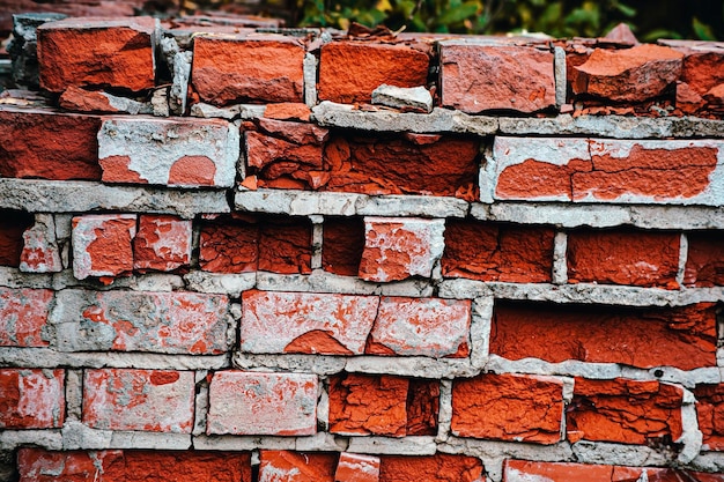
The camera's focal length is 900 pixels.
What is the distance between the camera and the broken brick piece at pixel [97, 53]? 0.963 m
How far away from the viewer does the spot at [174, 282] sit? 0.990 m
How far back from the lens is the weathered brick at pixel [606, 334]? 1.023 m
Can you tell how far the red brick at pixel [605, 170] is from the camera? 0.967 m
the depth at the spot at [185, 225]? 0.978 m
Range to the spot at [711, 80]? 0.975 m
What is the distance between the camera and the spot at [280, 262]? 1.012 m
